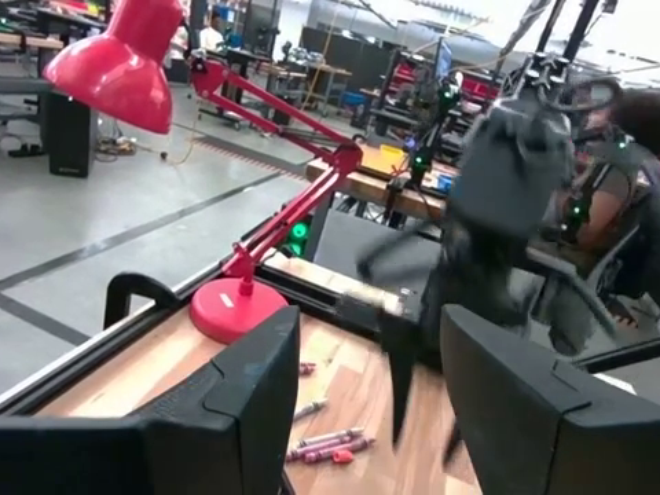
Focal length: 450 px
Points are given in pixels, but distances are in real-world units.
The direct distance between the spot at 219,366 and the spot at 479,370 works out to 4.7 centimetres.
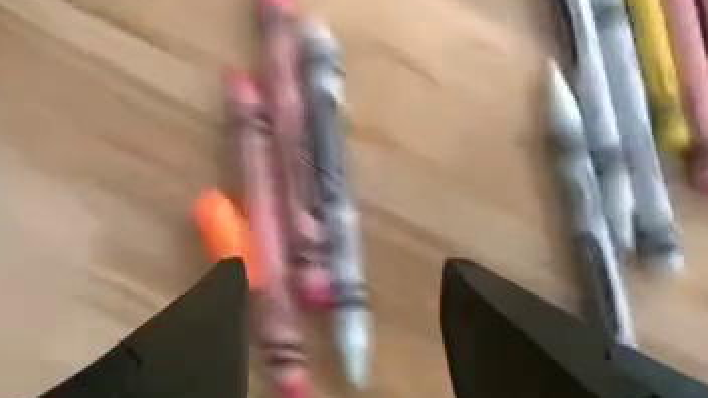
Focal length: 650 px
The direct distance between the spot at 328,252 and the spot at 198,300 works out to 9.0 centimetres.
